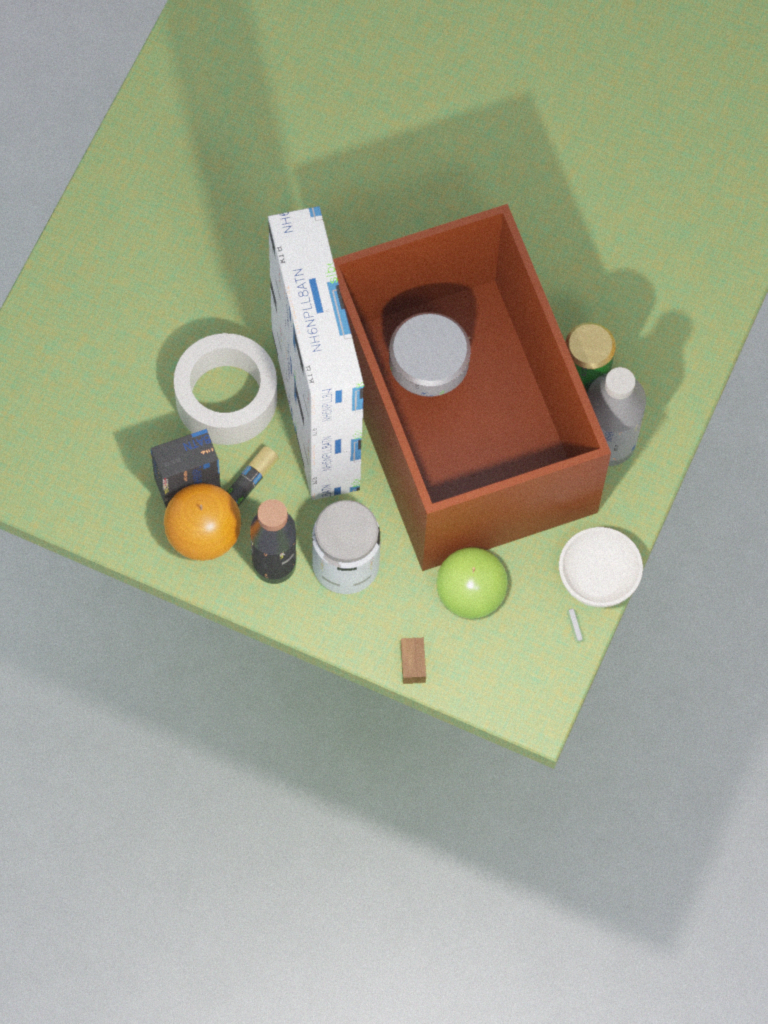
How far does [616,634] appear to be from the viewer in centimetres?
434.8

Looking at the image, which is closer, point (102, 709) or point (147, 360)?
point (147, 360)

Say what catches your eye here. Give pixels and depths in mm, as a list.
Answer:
- bottle [618,411]: 3392 mm

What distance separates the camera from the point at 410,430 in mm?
3515

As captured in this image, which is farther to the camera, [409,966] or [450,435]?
[409,966]

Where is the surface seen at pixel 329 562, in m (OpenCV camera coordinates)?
(-0.056, 0.052, 3.370)

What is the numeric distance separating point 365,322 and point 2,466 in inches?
16.71

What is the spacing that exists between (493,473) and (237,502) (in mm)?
277

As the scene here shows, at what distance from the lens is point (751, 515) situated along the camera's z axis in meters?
4.413

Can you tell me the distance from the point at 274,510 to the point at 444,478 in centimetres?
24.9

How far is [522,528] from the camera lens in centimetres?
344.7

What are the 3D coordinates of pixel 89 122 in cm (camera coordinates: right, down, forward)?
(-41.6, -55.0, 460.9)

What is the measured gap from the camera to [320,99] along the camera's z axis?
366.1 centimetres

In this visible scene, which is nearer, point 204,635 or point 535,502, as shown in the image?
point 535,502

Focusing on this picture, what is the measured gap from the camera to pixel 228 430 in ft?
11.389

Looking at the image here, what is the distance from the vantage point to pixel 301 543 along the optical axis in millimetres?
3469

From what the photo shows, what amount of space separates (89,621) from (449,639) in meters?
1.017

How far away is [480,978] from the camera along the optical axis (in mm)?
4177
